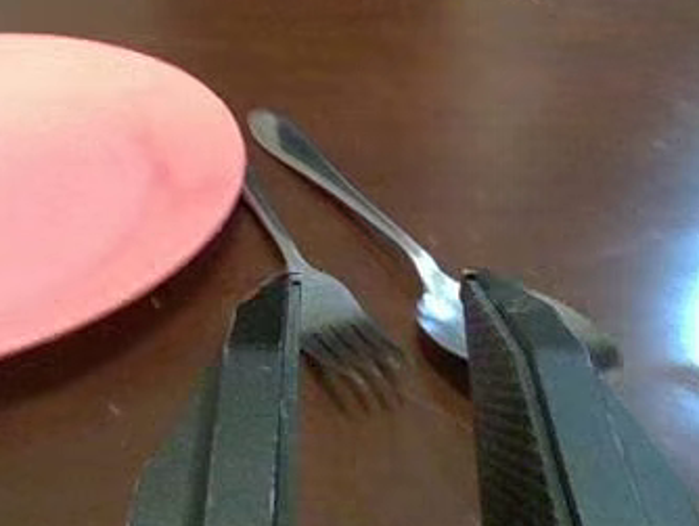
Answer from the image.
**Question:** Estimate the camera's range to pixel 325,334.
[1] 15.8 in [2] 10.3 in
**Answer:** [2] 10.3 in

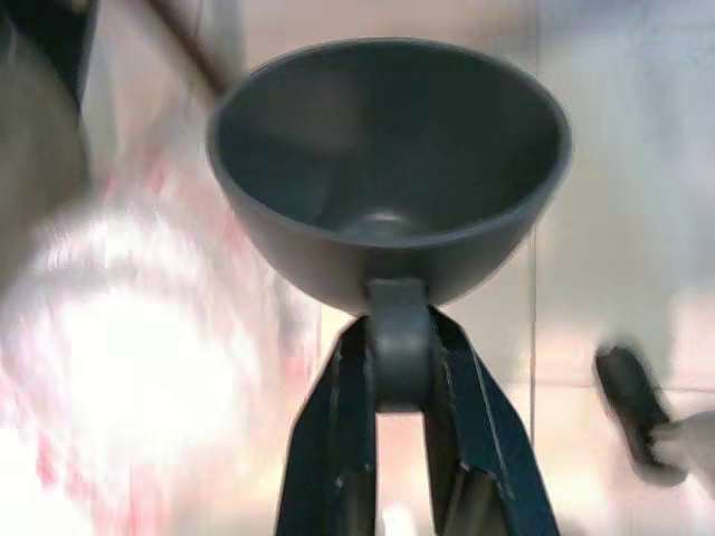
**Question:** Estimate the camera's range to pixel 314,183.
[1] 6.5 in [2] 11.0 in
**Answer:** [1] 6.5 in

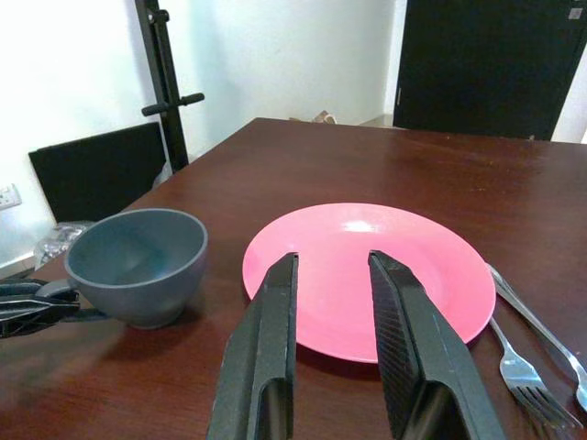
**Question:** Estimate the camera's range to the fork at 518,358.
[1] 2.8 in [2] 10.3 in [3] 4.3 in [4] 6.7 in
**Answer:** [2] 10.3 in

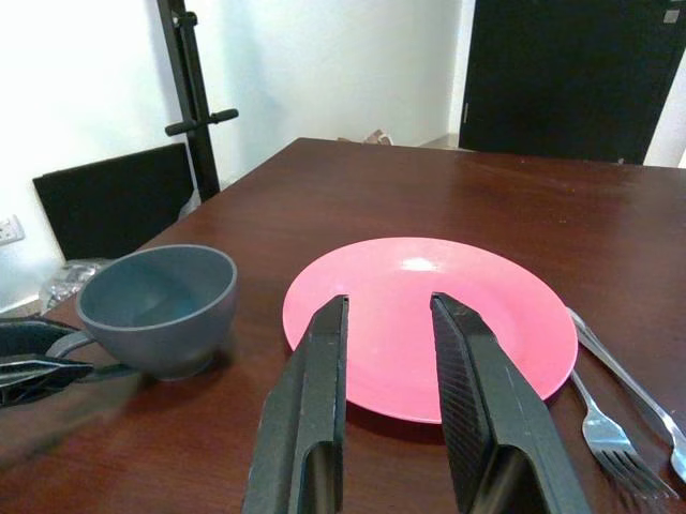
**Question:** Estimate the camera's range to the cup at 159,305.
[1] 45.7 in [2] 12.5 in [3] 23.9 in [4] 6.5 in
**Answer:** [2] 12.5 in

